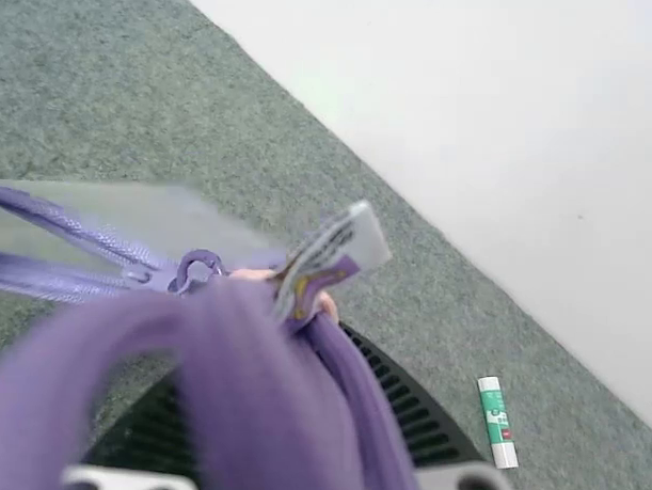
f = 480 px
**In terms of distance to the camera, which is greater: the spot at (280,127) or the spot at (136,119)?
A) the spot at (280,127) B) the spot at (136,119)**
A)

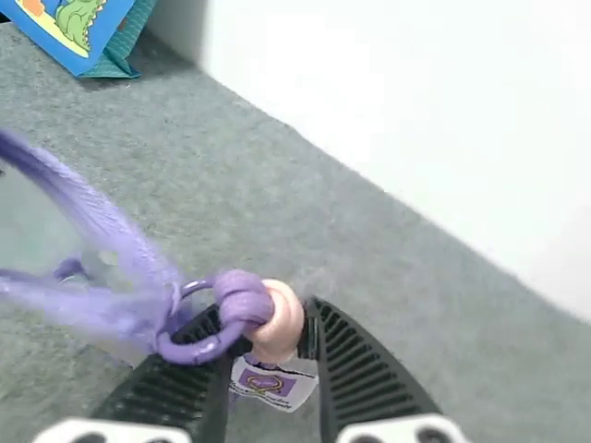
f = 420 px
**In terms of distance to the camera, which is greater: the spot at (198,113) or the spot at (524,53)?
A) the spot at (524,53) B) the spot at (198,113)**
B)

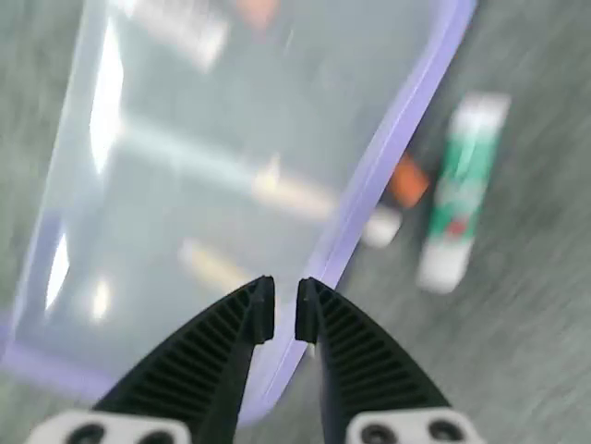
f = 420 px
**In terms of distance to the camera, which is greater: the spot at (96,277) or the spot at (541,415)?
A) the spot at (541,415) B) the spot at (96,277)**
A)

